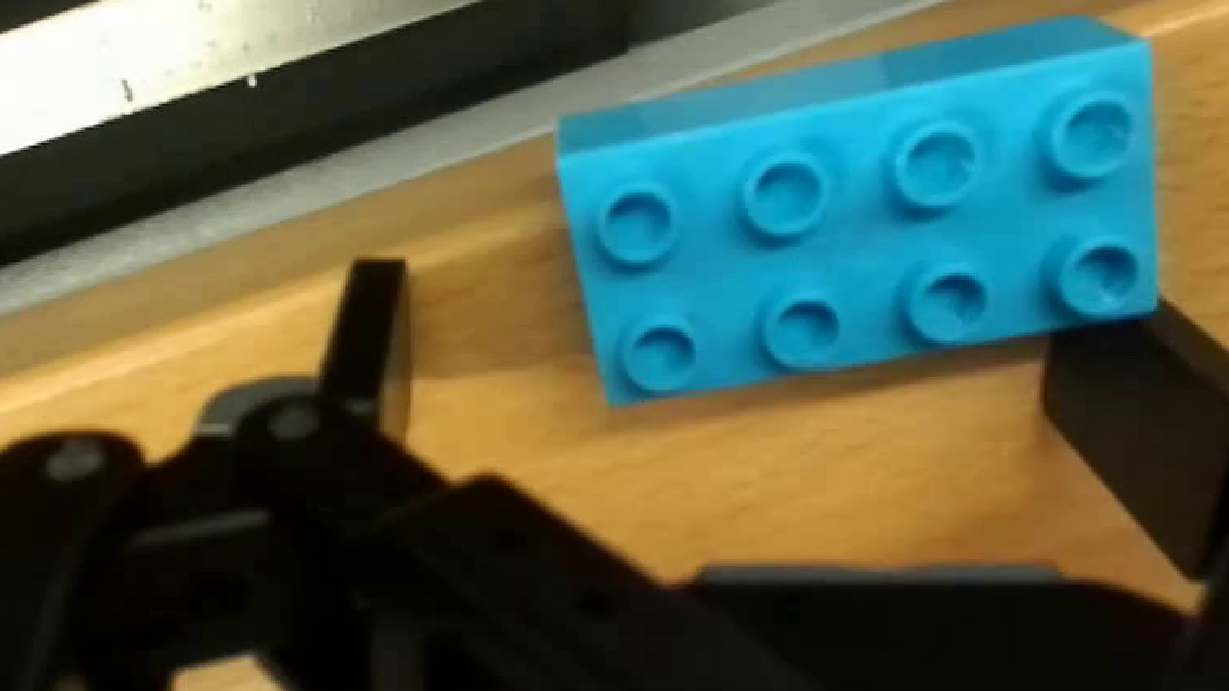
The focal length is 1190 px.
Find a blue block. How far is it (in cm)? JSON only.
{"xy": [872, 233], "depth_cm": 13.4}
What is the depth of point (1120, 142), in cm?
12.8
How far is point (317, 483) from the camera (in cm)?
10.4
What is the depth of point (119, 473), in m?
0.103
